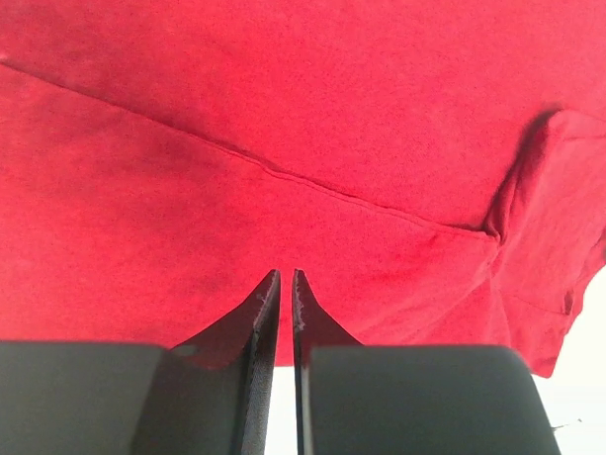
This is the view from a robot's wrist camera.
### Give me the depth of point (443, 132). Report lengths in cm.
I'd say 23.6cm.

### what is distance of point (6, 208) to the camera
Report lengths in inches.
Depth: 5.7in.

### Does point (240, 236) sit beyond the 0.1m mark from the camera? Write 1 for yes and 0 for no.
1

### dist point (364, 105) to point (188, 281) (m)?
Around 0.127m, point to point.

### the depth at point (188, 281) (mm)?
It's roughly 194mm from the lens.

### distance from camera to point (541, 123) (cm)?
27.8cm from the camera.

